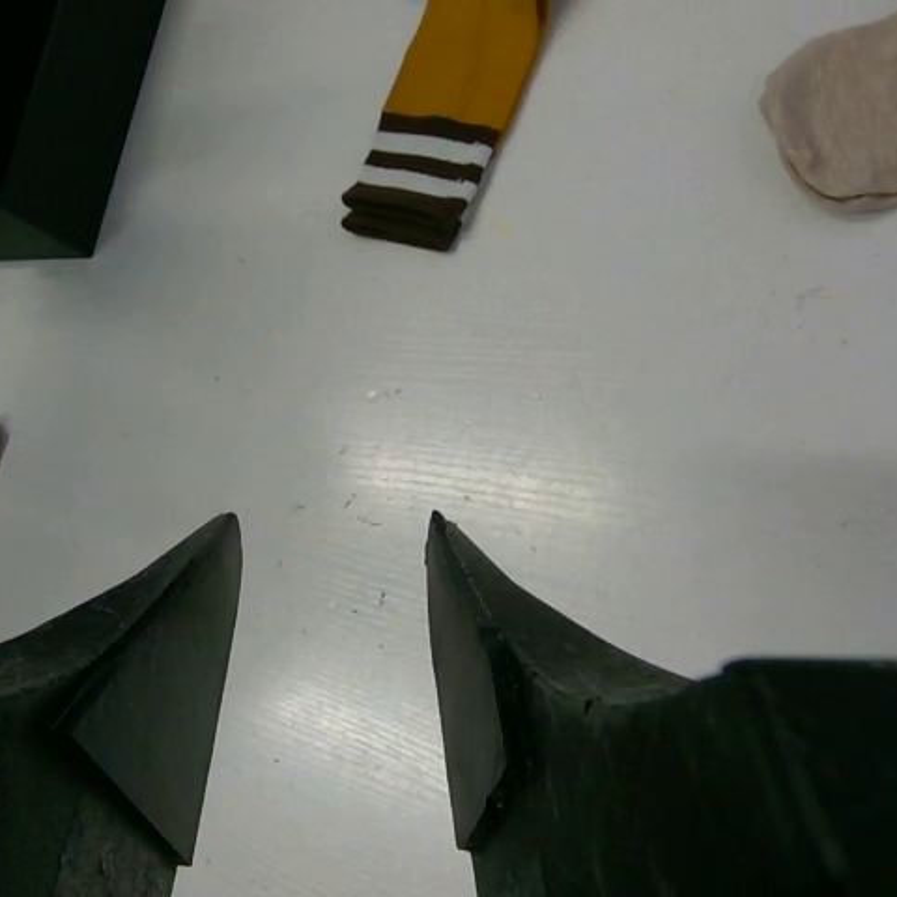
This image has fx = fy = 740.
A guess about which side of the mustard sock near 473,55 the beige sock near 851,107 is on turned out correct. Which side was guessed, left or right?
Right

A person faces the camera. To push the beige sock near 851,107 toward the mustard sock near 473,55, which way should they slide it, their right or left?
Right

